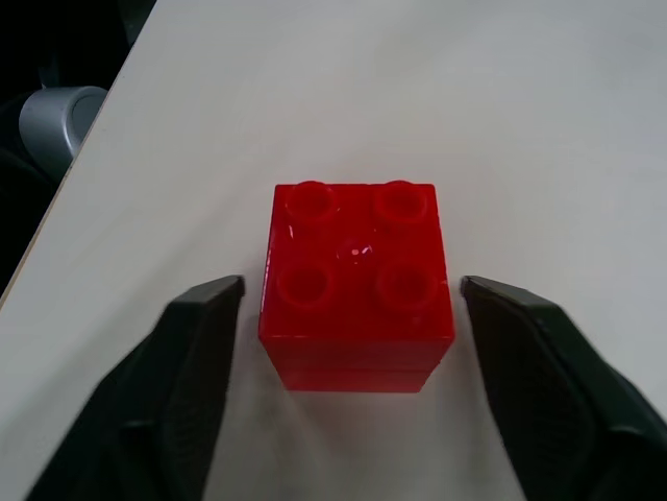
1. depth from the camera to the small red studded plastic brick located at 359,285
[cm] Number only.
7.6
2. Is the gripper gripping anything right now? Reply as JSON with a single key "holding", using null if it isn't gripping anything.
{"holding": null}
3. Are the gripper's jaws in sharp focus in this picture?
No, the dark jaws look blurry.
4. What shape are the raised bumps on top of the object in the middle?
Round
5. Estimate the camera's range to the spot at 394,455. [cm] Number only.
8.9
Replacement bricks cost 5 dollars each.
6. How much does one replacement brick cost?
5 dollars
